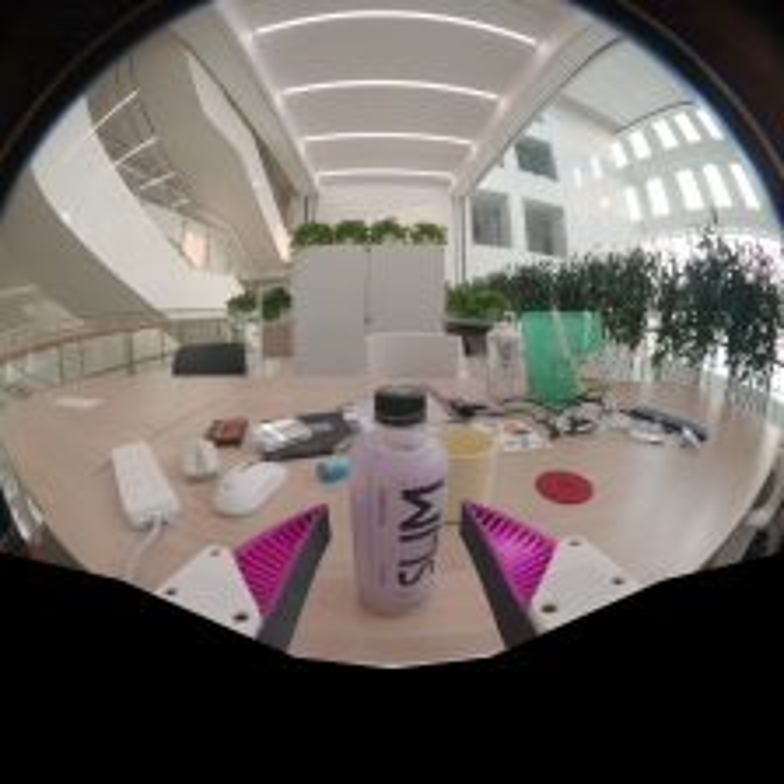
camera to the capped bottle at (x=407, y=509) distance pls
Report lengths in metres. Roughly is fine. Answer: Estimated at 0.16 m.
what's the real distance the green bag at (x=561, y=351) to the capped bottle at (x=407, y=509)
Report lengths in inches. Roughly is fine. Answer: Roughly 30 in in a straight line.
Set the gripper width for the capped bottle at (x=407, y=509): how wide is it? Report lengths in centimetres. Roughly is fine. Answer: Just about 6 cm.
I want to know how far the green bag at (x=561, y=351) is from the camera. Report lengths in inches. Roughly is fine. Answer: It's 30 in away.
